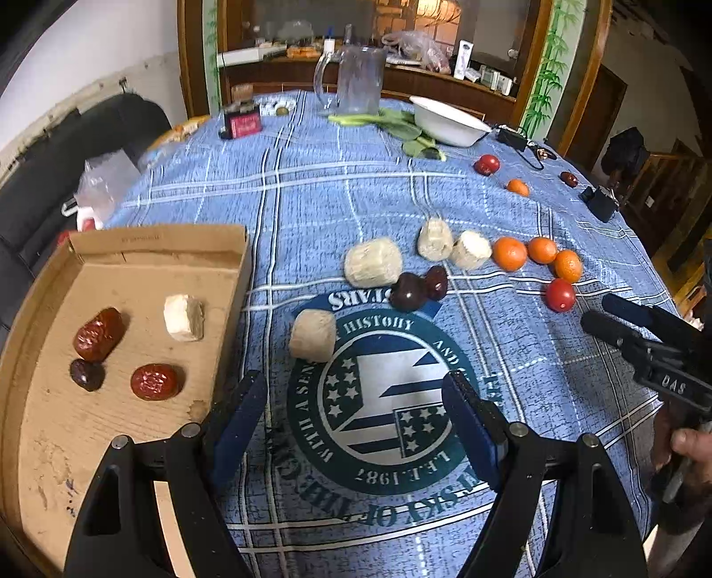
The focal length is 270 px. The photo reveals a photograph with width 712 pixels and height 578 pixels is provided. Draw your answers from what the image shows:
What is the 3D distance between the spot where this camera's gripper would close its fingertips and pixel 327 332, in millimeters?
28

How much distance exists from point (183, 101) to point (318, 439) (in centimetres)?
173.7

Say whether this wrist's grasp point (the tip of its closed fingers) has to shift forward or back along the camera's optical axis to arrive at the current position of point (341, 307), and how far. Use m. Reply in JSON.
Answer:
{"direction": "forward", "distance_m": 0.056}

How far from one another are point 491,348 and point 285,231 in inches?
7.49

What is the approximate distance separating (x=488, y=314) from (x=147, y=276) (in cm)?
27.6

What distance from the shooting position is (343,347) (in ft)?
0.55

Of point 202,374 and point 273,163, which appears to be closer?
point 202,374

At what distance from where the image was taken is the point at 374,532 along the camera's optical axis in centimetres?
10.4

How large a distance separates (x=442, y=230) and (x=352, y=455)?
0.18 meters

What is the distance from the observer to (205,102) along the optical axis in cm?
99.4

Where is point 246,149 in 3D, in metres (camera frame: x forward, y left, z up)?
(0.300, 0.143, 0.197)

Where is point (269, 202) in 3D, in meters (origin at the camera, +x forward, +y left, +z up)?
(0.250, 0.085, 0.096)

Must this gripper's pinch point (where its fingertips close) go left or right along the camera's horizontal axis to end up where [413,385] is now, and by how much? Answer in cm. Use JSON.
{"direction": "right", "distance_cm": 3.5}

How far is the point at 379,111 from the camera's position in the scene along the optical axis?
0.41 m

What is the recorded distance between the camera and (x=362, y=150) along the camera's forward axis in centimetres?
33.3

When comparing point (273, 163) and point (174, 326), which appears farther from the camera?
point (273, 163)

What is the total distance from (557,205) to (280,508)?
0.49 meters

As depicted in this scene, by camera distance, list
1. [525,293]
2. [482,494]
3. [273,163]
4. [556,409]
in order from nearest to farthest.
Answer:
[482,494]
[556,409]
[525,293]
[273,163]

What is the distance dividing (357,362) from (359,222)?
0.13 metres

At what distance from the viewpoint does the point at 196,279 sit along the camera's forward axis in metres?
0.18

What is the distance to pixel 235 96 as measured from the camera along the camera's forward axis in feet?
0.94

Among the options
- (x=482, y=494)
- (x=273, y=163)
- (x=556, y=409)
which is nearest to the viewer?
(x=482, y=494)

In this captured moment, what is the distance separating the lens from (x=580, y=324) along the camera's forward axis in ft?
0.65

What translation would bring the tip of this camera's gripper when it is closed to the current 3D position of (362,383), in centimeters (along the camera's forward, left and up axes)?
(2.5, -0.4, -1.4)

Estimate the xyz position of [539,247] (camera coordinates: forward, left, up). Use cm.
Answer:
(22.7, -18.5, 5.2)

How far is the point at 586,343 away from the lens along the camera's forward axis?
0.19 m

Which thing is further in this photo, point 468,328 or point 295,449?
point 468,328
